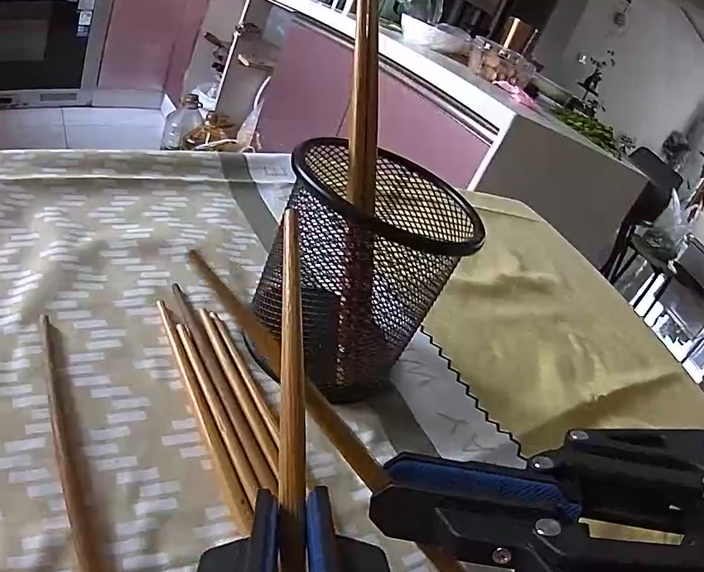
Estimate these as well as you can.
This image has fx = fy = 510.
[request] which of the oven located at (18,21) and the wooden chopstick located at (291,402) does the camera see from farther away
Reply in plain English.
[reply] In this photo, of the oven located at (18,21) and the wooden chopstick located at (291,402), the more distant one is the oven.
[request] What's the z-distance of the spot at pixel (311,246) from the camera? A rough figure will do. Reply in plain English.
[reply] The estimated depth of the spot at pixel (311,246) from the camera is 20 cm.
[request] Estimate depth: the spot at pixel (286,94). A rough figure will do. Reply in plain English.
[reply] The range from the camera to the spot at pixel (286,94) is 139 cm.
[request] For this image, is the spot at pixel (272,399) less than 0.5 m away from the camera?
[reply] Yes.
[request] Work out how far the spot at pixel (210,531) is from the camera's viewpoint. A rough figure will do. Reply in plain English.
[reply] The z-distance from the camera to the spot at pixel (210,531) is 16 cm.
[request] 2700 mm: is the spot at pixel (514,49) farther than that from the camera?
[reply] No.
